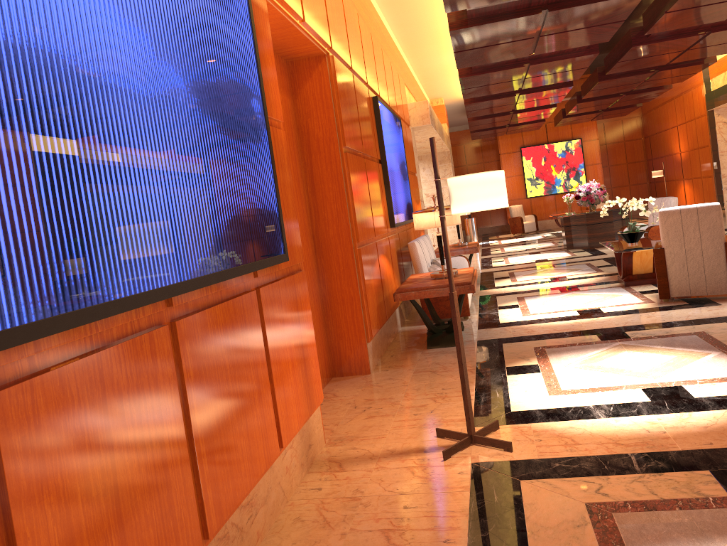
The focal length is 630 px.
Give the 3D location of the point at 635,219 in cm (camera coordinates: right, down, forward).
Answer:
(872, -91, 2014)

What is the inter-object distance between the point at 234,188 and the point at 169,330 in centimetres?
74

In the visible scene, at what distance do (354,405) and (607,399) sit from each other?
65.3 inches

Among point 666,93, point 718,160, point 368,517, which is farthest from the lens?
point 666,93

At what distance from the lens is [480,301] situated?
26.6 feet

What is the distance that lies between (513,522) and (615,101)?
15237mm

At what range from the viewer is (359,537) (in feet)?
8.45

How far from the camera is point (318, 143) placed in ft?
16.9

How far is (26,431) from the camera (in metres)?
1.39

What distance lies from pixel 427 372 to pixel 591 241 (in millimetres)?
8949

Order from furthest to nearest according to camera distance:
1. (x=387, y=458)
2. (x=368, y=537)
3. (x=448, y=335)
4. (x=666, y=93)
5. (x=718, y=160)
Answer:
1. (x=666, y=93)
2. (x=718, y=160)
3. (x=448, y=335)
4. (x=387, y=458)
5. (x=368, y=537)

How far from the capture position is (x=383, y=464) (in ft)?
10.8

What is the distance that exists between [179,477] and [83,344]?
601 mm

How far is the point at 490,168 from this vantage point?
2364 centimetres

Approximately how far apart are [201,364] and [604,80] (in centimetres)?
1208

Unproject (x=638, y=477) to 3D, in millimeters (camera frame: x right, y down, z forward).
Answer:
(1206, 1005, 2758)

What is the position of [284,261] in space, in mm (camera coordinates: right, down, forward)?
(-388, 69, 3082)

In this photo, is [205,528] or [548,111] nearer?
[205,528]

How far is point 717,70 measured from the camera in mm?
15211

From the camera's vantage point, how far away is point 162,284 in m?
1.94

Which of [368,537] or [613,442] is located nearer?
[368,537]

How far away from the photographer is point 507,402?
401cm

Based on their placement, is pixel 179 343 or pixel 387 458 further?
pixel 387 458
